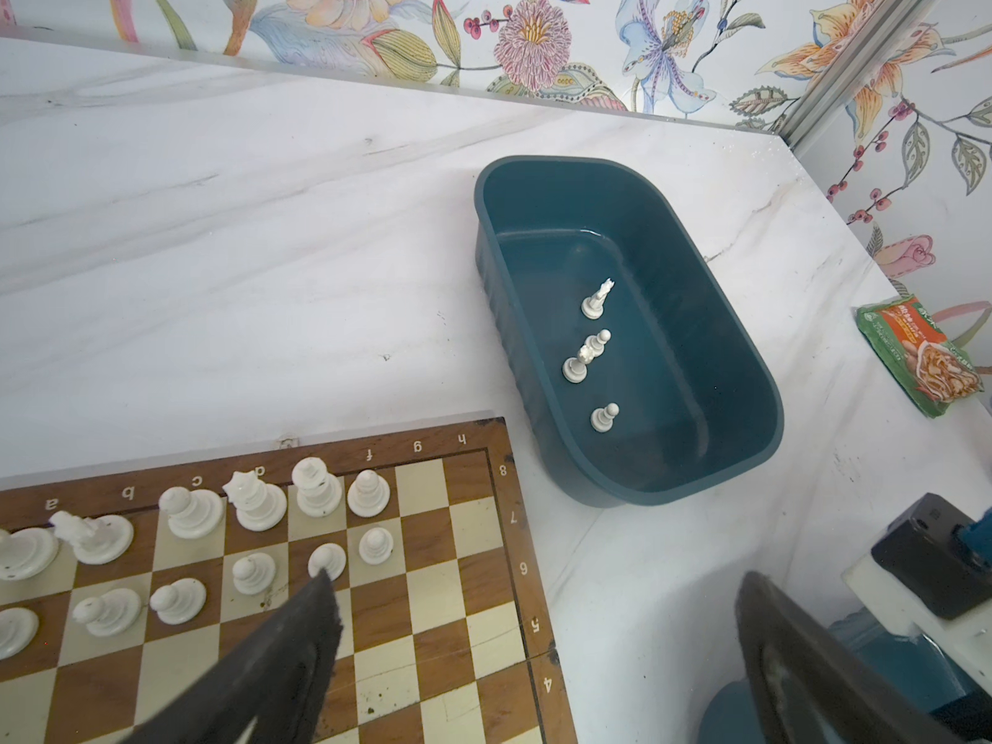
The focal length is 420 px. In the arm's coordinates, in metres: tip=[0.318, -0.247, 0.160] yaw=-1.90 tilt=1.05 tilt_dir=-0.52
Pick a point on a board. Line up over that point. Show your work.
Board: at (447, 668)
Where the gripper would land: (450, 623)
Offset right in the picture ≈ 0.000 m
Offset up in the picture ≈ -0.017 m
Picture right, in the arm's axes = (cos(yaw), sin(yaw)) = (cos(-1.90), sin(-1.90)) = (-0.323, -0.946)
Picture up, in the arm's axes = (-sin(yaw), cos(yaw)) = (0.946, -0.323)
Move = offset right * picture right + offset up * picture up = 0.000 * (-0.323, -0.946) + (-0.017) * (0.946, -0.323) = (-0.016, 0.005) m
Target = tip + move = (0.318, -0.247) + (-0.016, 0.005) = (0.302, -0.242) m
Length of the move = sqrt((-0.016)^2 + 0.005^2) = 0.017 m
Lined up to begin with (within 0.02 m)? 0.017 < 0.02, so yes
